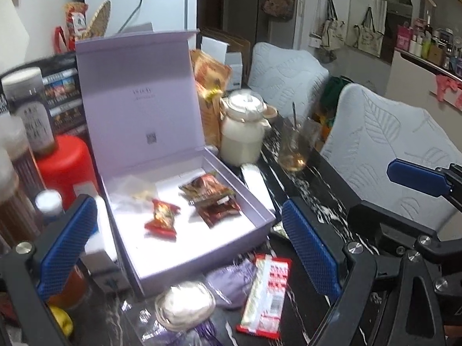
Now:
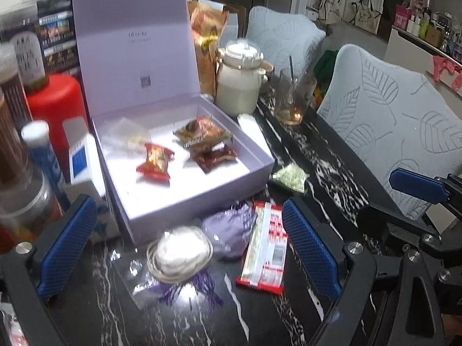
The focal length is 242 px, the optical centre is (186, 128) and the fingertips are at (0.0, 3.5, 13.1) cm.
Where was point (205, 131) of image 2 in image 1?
[209, 188]
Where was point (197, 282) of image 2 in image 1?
[201, 330]
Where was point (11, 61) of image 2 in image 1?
[21, 137]
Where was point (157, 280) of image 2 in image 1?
[165, 328]
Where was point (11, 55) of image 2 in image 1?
[21, 130]
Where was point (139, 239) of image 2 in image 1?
[148, 291]
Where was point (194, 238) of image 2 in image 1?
[198, 292]
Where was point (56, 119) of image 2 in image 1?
[67, 184]
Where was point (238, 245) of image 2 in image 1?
[238, 298]
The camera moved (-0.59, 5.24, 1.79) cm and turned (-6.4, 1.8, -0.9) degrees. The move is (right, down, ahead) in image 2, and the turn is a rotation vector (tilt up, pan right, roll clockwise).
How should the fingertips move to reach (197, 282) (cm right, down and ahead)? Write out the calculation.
Same point in image 1: (201, 330)
Lens distortion: too large to triangulate
Depth ≈ 23.6 cm
Right of the camera ≈ 1.3 cm
Down from the camera ≈ 17.5 cm
From the fingertips = (right, down, depth) - fingertips = (1.3, 17.5, 23.6) - (0.0, 3.5, 13.1) = (1.3, 14.0, 10.5) cm
Between the fingers? no
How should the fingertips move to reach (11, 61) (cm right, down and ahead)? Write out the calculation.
Same point in image 1: (21, 137)
Lens distortion: too large to triangulate
Depth ≈ 19.4 cm
Right of the camera ≈ -18.1 cm
Down from the camera ≈ -7.0 cm
From the fingertips = (right, down, depth) - fingertips = (-18.1, -7.0, 19.4) - (0.0, 3.5, 13.1) = (-18.1, -10.5, 6.3) cm
Between the fingers? no
